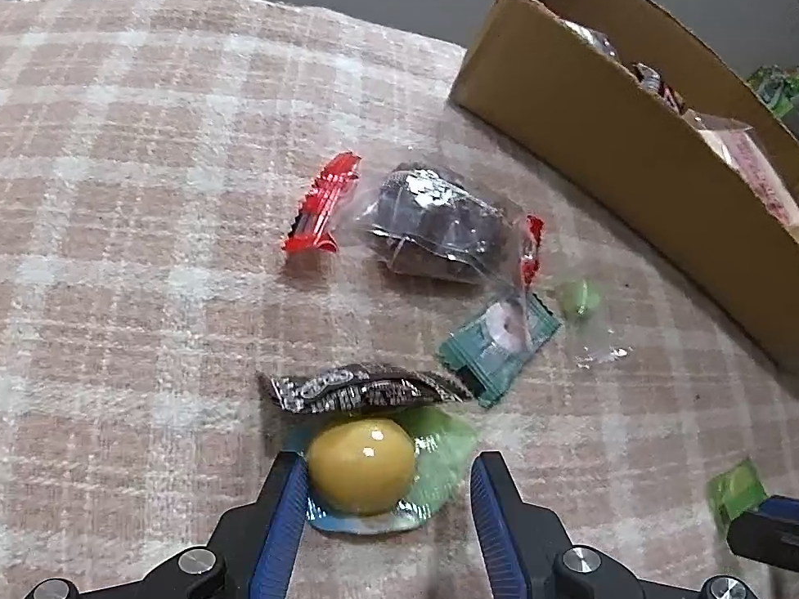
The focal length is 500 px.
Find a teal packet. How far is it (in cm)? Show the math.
Location: (488, 350)
Opposite edges: (477, 316), (524, 366)
Size in the image = √((524 - 477)² + (366 - 316)²) = 69 px
Real size ≈ 2.2 cm
Depth = focal length × real size / size in the image = 500 × 2.2 / 69 = 15.9 cm
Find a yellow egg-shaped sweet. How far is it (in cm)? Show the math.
Location: (361, 462)
Opposite edges: (307, 467), (414, 467)
Size in the image = 414 - 307 = 107 px
Real size ≈ 2.6 cm
Depth = focal length × real size / size in the image = 500 × 2.6 / 107 = 12.1 cm
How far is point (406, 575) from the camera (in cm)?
12.3
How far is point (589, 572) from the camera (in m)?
0.070
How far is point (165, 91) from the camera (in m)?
0.159
